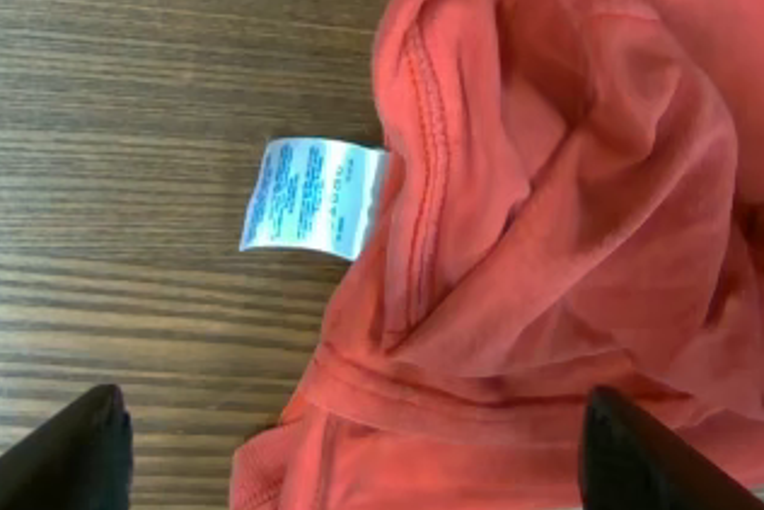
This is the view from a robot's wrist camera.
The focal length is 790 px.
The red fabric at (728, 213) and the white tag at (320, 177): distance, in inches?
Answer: Approximately 4.7 in.
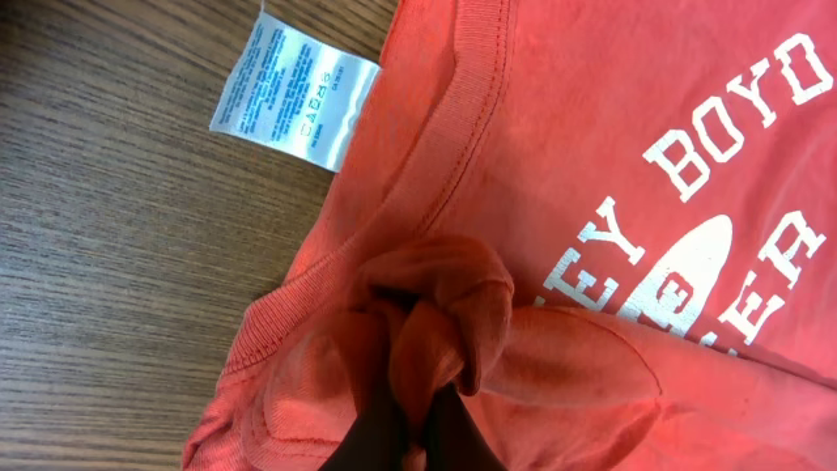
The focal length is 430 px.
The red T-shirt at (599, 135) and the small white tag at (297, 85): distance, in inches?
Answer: Approximately 4.5 in.
